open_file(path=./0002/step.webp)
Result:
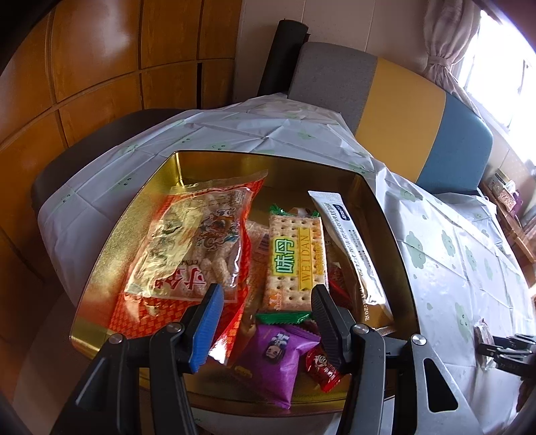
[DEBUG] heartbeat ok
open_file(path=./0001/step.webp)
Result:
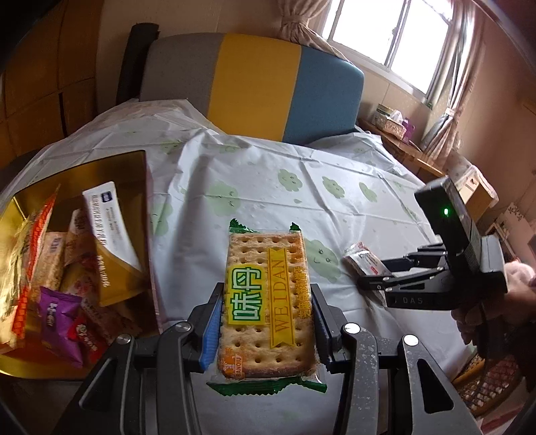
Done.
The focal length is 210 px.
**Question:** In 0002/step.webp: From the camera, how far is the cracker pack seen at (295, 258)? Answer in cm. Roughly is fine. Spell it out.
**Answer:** Seventeen centimetres.

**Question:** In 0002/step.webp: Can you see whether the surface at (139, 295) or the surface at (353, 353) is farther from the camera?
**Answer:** The surface at (139, 295).

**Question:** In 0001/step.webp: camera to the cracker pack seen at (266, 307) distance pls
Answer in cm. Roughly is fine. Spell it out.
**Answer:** Ten centimetres.

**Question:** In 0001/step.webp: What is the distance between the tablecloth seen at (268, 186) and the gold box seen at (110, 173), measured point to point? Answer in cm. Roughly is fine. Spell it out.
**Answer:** Twenty-five centimetres.

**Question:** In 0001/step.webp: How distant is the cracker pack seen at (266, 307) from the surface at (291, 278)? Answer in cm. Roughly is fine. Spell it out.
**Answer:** Two centimetres.

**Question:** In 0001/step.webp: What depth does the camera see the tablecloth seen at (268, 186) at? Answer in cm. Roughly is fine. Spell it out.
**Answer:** Thirty-two centimetres.

